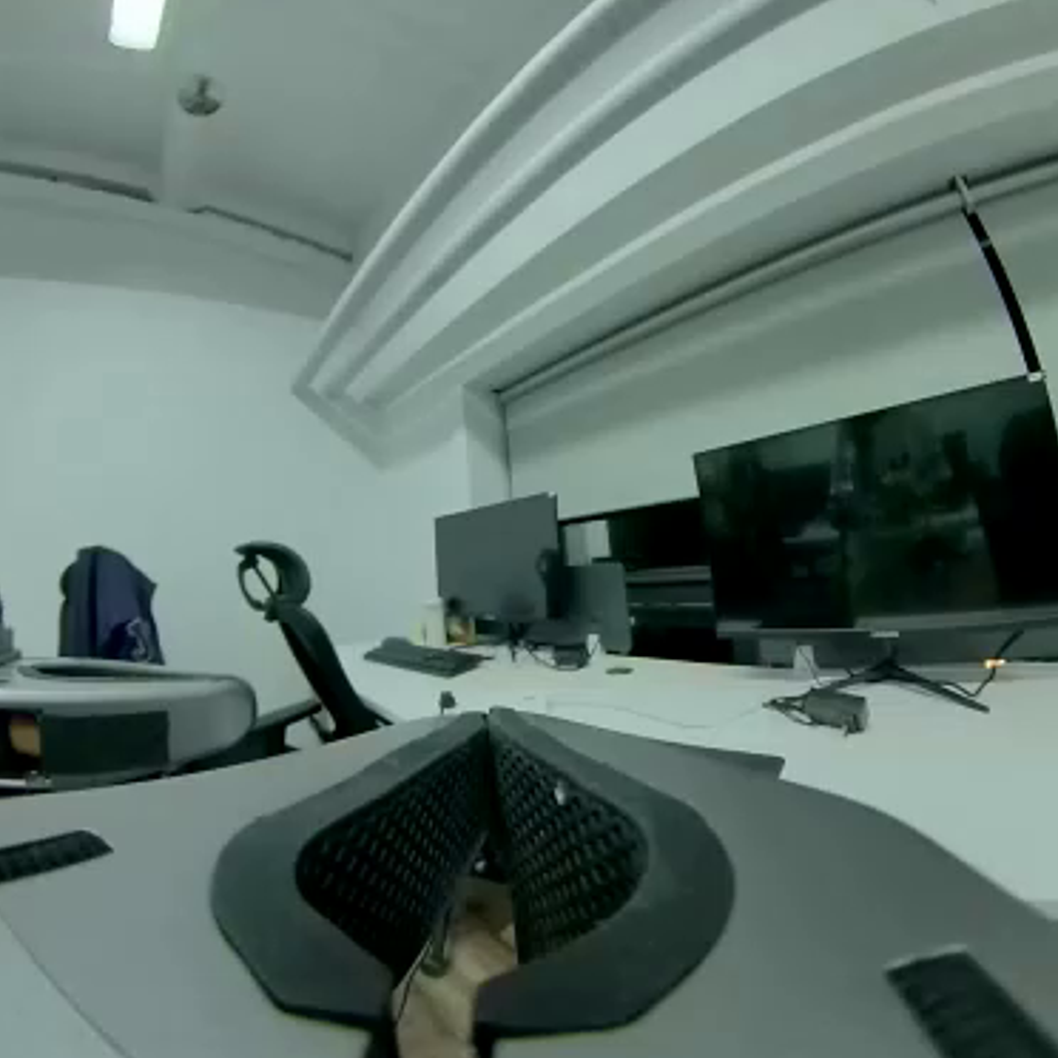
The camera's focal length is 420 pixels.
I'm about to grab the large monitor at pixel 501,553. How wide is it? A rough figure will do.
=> Just about 0.3 m.
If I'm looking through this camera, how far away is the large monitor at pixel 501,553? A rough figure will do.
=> Estimated at 1.3 m.
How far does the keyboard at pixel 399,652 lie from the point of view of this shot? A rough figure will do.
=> 1.2 m from the camera.
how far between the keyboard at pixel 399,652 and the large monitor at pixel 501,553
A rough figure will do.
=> ~0.4 m
